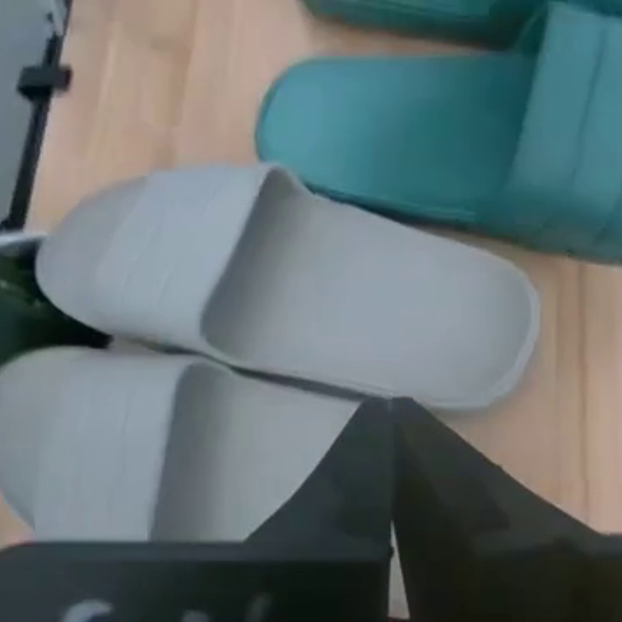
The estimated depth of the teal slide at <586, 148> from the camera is 233 mm.
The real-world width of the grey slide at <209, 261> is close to 90 mm.
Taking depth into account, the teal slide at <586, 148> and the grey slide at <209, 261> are 164 mm apart.
